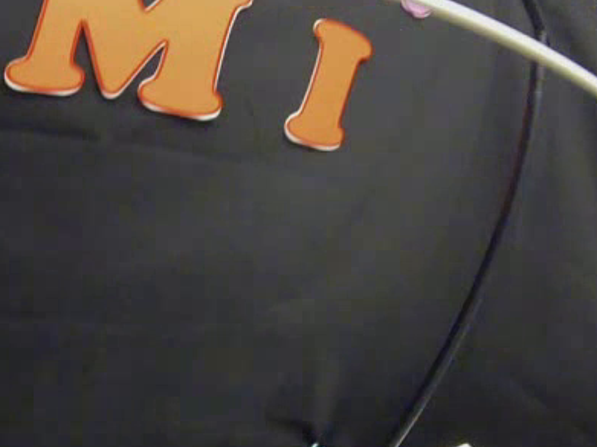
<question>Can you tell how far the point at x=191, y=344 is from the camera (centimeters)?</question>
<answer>93</answer>
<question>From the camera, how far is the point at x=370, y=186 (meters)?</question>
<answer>0.99</answer>
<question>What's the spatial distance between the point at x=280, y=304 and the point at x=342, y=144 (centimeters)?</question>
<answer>38</answer>
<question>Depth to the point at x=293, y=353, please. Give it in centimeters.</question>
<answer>106</answer>
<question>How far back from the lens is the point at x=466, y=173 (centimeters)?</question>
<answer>112</answer>
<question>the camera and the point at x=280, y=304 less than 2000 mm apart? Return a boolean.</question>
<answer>True</answer>
